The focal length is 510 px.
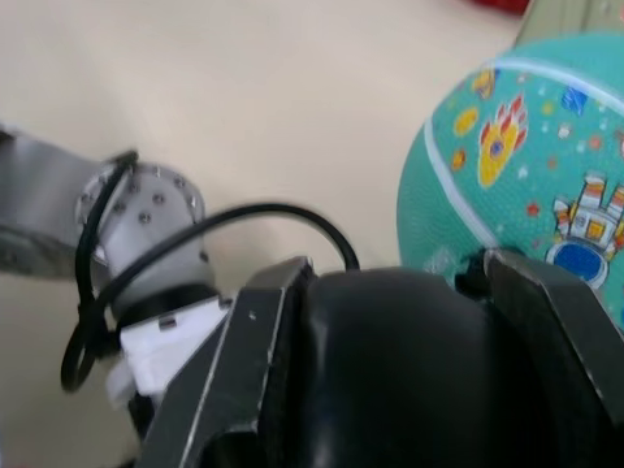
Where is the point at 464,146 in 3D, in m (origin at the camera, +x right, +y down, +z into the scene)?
(0.062, -0.035, 0.200)

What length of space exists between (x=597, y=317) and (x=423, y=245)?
156mm

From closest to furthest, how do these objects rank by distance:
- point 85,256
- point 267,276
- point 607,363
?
1. point 607,363
2. point 267,276
3. point 85,256

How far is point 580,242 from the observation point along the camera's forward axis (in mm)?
171

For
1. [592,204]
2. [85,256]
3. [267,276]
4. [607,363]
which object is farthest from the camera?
[85,256]

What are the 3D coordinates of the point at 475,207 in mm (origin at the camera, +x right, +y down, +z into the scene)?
(63, -10, 190)

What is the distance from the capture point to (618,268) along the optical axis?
169mm

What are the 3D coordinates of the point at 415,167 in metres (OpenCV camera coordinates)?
(0.047, -0.031, 0.229)

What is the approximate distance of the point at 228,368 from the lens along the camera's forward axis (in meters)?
0.063

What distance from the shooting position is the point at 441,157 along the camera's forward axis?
0.209 meters

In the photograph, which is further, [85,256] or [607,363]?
[85,256]

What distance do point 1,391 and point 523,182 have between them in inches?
10.26

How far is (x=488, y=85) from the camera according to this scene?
209 millimetres

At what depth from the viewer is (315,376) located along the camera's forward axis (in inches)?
2.68

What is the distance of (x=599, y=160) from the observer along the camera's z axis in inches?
6.71

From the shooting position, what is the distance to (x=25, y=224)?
0.757 feet

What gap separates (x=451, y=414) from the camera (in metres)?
0.064

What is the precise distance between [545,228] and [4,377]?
0.866 ft

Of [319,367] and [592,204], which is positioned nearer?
[319,367]

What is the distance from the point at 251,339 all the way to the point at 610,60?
7.84 inches

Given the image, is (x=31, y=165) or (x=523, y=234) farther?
(x=31, y=165)

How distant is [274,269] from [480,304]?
35mm

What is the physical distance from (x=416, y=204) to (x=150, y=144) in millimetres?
265
